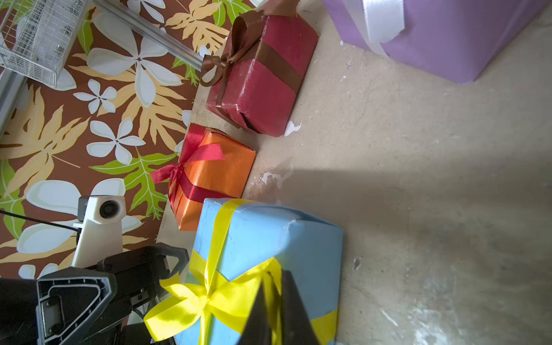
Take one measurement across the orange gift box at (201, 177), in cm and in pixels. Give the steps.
Real size ≈ 13.5 cm
Edge pixels: (174, 212), (233, 138)
Size in the image = sqrt((233 - 174)^2 + (212 - 138)^2) = 95 px
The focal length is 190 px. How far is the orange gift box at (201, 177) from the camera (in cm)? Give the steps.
Depth = focal length * real size / size in the image = 190 * 13.5 / 95 = 27.0 cm
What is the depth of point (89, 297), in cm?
18.2
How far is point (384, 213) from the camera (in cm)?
15.2
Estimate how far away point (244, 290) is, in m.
0.112
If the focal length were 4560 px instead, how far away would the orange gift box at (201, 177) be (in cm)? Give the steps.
Depth = focal length * real size / size in the image = 4560 * 13.5 / 95 = 648.0 cm
